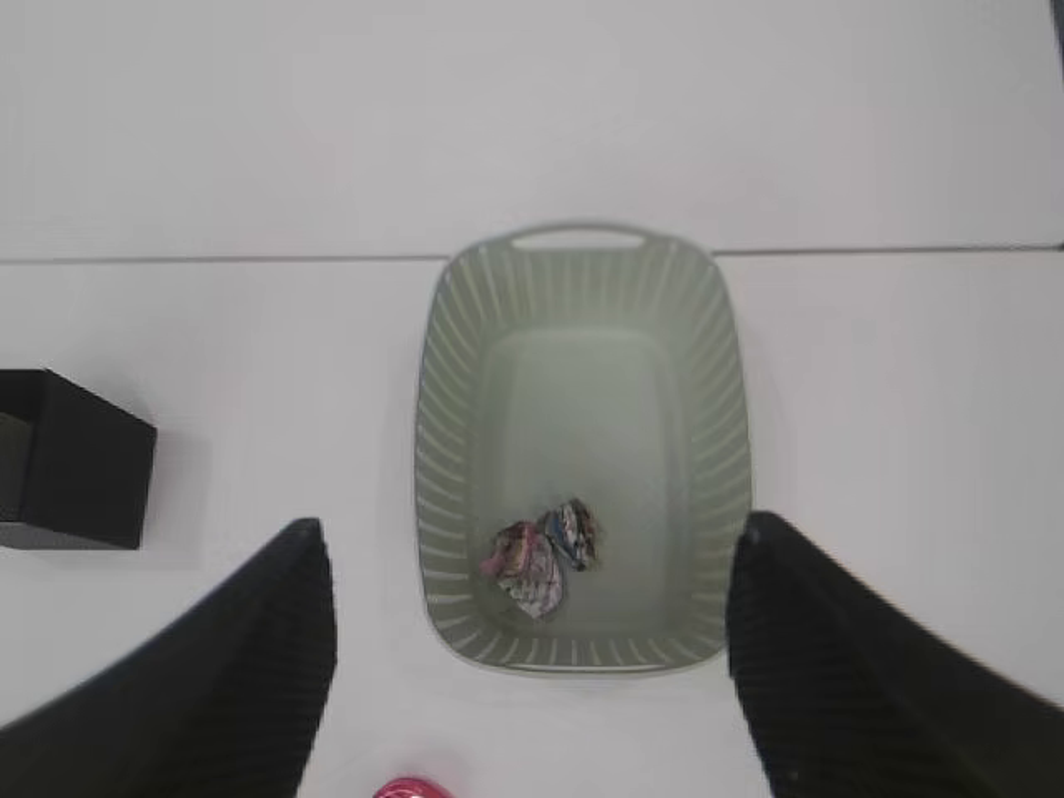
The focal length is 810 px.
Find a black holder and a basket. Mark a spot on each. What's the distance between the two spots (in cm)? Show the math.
Black holder: at (67, 459), depth ≈ 42.2 cm
Basket: at (458, 416), depth ≈ 46.0 cm
Gap in the image plane ≈ 19.7 cm
Depth gap = 46.0 − 42.2 = 3.8 cm
Straight-line distance = √(gap in the image plane² + depth gap²) = √(19.7² + 3.8²) = 20.1 cm
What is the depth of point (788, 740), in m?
0.099
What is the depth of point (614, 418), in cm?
49.7
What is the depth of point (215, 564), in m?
0.482
